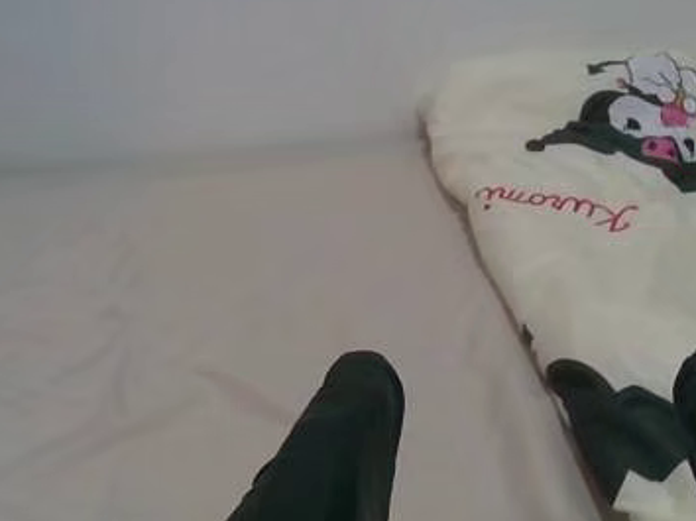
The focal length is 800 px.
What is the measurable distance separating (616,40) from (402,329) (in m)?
0.470

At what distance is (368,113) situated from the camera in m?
0.933

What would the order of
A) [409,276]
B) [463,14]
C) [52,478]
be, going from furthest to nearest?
[463,14] > [409,276] > [52,478]

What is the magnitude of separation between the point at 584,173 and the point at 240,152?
0.390 meters

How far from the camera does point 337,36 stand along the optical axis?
34.78 inches

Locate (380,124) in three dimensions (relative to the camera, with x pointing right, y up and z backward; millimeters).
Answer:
(40, 156, -942)

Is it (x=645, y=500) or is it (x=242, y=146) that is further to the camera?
(x=242, y=146)

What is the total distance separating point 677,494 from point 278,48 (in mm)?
621

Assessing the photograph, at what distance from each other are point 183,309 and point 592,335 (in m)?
0.356

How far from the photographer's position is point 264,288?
74.1cm

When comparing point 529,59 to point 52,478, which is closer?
point 52,478

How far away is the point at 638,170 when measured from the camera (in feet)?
2.549

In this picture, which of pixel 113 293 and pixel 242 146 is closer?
pixel 113 293

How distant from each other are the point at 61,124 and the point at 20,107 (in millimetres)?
42

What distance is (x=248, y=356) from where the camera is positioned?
670mm

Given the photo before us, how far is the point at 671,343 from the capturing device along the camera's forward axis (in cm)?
56.9

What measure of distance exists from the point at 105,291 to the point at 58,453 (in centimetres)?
18.7

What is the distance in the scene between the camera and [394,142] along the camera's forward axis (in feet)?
3.072

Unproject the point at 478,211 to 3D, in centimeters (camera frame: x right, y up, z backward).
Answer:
(12.4, 4.6, -75.3)

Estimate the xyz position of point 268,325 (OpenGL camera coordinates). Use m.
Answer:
(-0.066, -0.056, -0.699)

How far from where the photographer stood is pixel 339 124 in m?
0.937

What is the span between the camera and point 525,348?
0.642 meters

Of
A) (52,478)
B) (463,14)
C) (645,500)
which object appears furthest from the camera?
(463,14)
